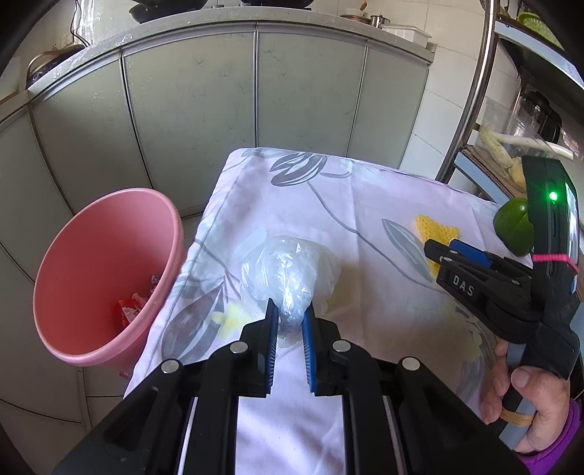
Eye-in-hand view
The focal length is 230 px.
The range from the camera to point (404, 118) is 82 centimeters.
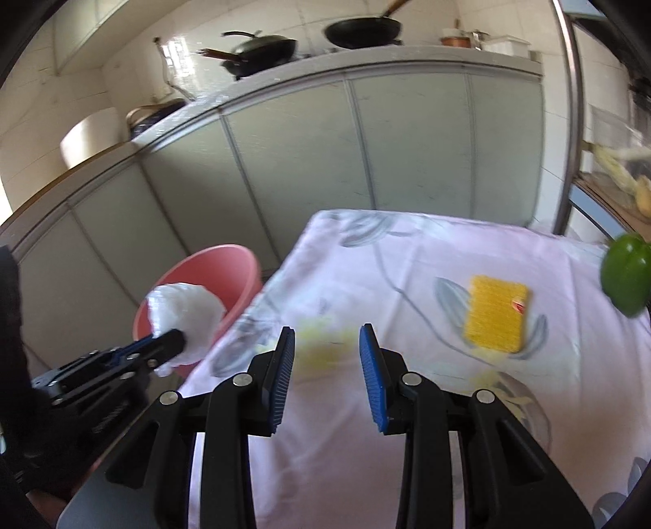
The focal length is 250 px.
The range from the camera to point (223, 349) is 23 centimeters.
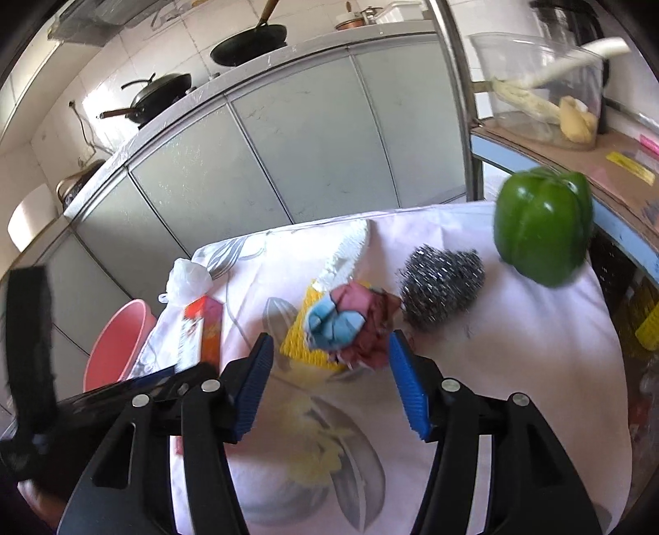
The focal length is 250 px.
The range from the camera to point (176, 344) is 26 centimeters.
